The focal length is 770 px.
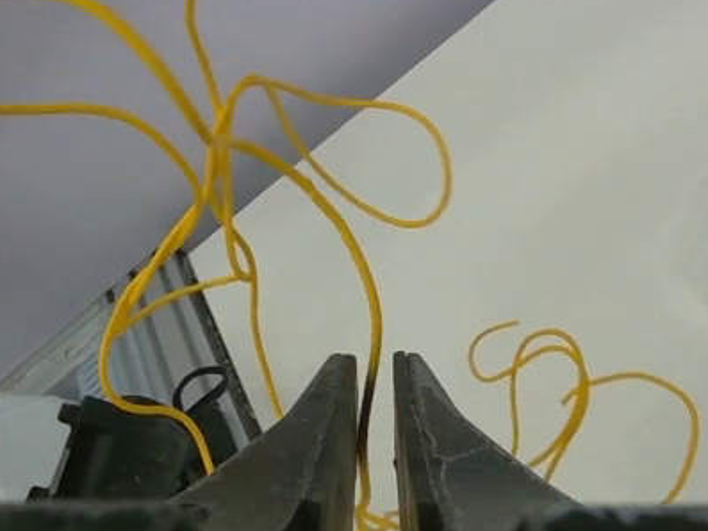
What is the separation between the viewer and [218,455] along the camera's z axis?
54.9cm

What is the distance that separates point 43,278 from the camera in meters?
0.718

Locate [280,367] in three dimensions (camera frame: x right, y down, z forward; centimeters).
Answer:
(-5.4, 7.7, 57.6)

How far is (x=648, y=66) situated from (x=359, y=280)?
260 millimetres

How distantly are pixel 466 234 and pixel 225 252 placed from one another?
0.773 ft

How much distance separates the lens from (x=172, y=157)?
69.7 cm

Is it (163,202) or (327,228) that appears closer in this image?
(327,228)

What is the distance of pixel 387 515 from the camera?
45.6cm

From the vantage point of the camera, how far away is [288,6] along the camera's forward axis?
2.158 feet

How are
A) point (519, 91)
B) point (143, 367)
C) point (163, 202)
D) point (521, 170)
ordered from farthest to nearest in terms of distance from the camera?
point (163, 202) > point (143, 367) > point (519, 91) > point (521, 170)

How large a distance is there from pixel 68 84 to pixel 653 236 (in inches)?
18.10

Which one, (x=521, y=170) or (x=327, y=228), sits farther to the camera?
(x=327, y=228)

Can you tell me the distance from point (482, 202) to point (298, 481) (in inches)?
19.27

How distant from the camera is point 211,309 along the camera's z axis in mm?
653

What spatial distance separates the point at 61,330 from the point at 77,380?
8.0 centimetres

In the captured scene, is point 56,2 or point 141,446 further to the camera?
point 56,2

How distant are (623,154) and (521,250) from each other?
9.5cm

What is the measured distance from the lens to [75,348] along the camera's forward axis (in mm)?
721

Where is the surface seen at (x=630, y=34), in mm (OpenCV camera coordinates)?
(207, -173, 571)

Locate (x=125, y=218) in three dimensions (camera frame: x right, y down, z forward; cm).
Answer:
(-20.9, -4.3, 71.5)

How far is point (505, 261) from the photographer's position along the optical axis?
1.698 feet

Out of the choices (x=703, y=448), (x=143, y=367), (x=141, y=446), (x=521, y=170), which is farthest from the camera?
(x=143, y=367)

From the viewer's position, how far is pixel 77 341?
726 millimetres
